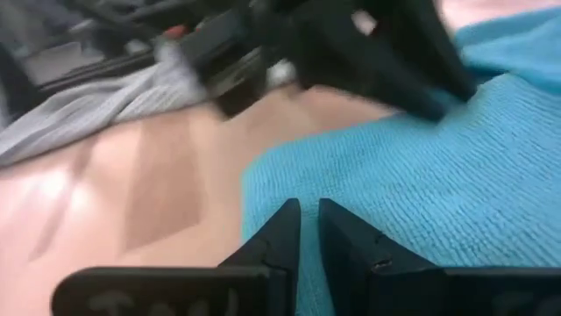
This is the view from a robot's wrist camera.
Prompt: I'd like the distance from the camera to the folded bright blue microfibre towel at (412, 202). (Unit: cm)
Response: 10.7 centimetres

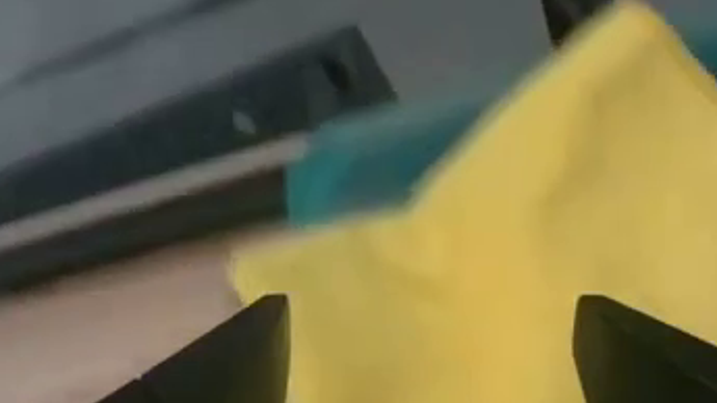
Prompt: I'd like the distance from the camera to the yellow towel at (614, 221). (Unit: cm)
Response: 19.9 centimetres

